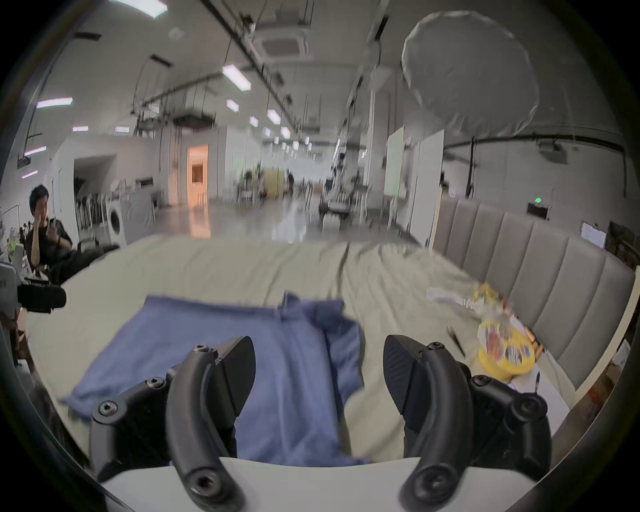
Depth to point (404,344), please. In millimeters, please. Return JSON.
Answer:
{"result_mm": 69}
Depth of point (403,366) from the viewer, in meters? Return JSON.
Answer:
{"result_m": 0.064}
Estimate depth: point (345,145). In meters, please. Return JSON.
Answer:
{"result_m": 6.429}
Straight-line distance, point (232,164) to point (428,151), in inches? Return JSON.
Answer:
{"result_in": 259.6}
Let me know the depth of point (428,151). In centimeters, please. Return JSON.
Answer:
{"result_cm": 242.0}
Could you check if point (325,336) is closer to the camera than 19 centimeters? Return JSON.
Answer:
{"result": false}
